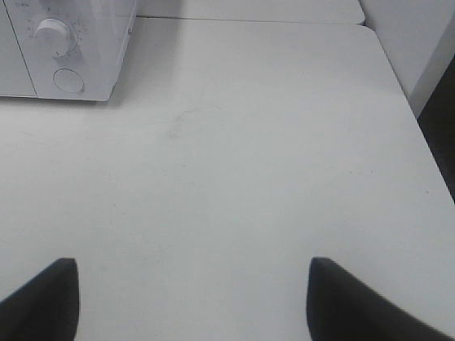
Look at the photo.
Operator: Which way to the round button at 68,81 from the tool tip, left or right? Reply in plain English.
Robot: Left for the round button at 68,81.
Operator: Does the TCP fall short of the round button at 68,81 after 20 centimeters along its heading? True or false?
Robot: True.
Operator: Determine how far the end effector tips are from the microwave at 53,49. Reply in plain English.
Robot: 40.2 centimeters, roughly.
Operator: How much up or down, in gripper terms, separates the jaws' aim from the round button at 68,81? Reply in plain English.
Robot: 0.7 centimeters up in the tool frame.
